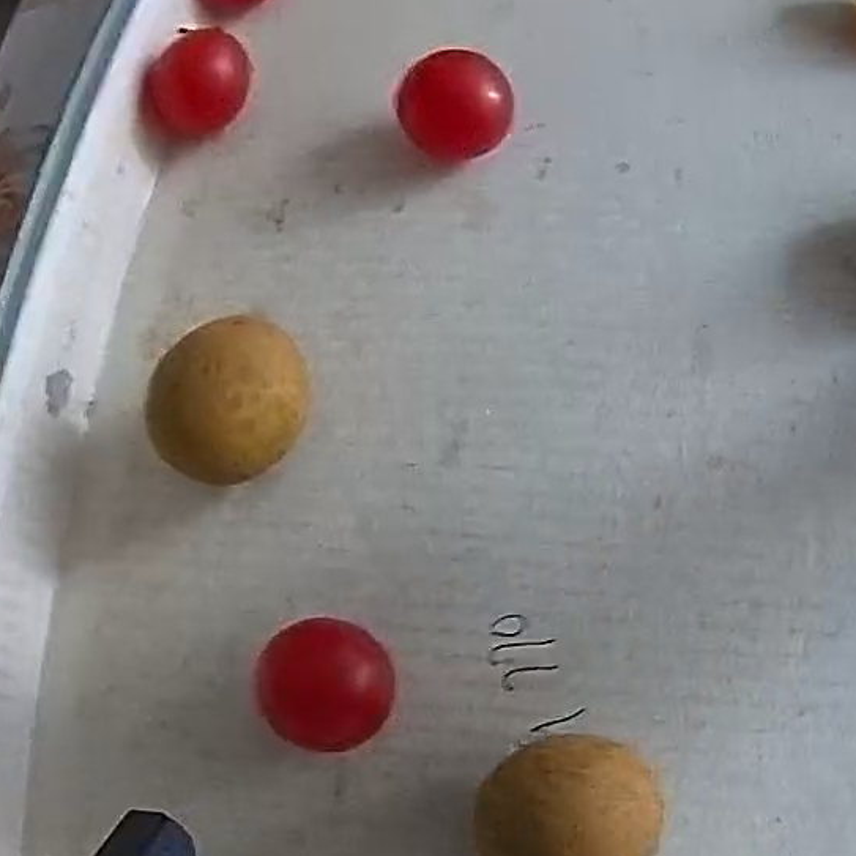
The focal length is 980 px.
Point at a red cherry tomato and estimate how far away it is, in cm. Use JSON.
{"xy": [325, 684], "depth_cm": 13.5}
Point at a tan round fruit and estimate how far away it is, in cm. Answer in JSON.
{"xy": [568, 825], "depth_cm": 12.4}
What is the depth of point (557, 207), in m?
0.17
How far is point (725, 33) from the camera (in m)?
0.18
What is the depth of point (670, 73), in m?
0.18
